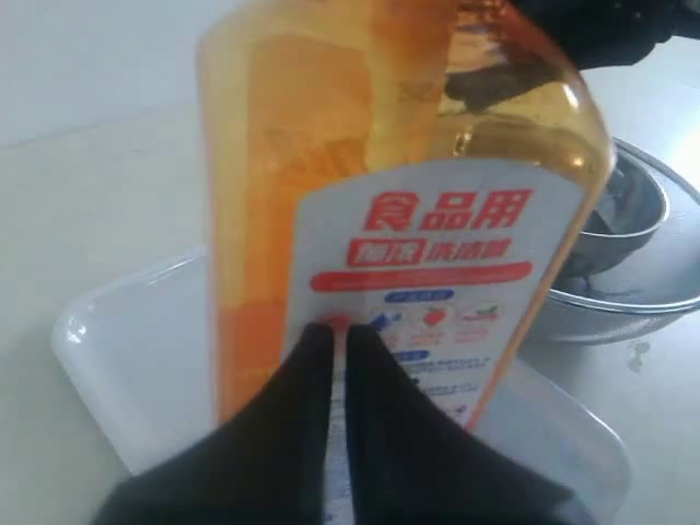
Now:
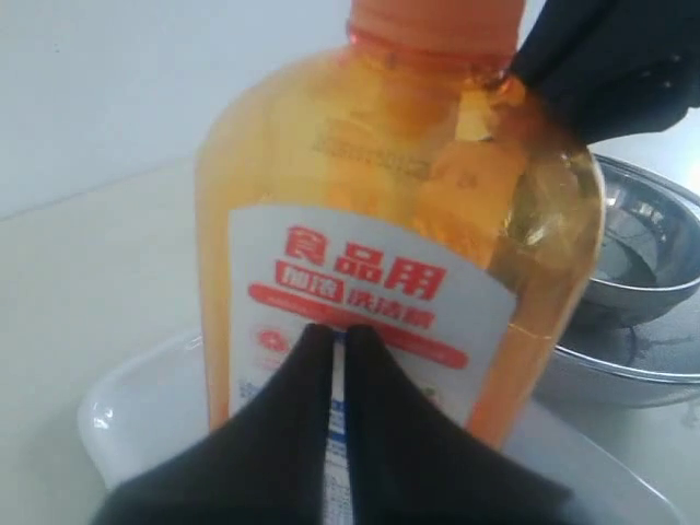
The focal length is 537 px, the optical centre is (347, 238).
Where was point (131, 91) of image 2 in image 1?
[110, 34]
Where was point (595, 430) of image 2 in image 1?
[547, 366]
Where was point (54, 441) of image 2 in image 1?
[25, 359]
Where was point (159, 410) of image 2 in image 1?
[130, 335]
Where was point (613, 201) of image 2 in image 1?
hidden
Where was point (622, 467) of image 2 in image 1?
[571, 399]
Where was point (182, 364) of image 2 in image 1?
[154, 296]
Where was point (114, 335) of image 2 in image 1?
[87, 267]
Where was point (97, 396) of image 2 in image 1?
[69, 320]
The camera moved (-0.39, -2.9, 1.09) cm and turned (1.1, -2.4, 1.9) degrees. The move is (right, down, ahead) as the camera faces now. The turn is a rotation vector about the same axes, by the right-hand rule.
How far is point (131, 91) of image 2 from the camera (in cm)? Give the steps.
In image 1: (110, 34)
Lens distortion: small
Without the rotation = (110, 34) rotated by (-1.1, 2.4, -1.9) degrees = (132, 57)
Parallax in y = 57 - 91 = -34 px
Pixels from centre = 57 - 238 = -181 px
Depth = (focal length · move down - pixels from centre · move ahead) / parallax = (537 · (-2.9) - (-181) · 1.09) / (-34) = (-1557.3 - (-197.29)) / (-34) = -1360.01 / (-34) = 40.0 cm
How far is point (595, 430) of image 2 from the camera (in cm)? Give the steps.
In image 1: (547, 366)
Lens distortion: small
Without the rotation = (547, 366) rotated by (-1.1, 2.4, -1.9) degrees = (578, 372)
Parallax in y = 372 - 430 = -58 px
Pixels from centre = 372 - 238 = 134 px
Depth = (focal length · move down - pixels from centre · move ahead) / parallax = (537 · (-2.9) - 134 · 1.09) / (-58) = (-1557.3 - 146.06) / (-58) = -1703.36 / (-58) = 29.4 cm
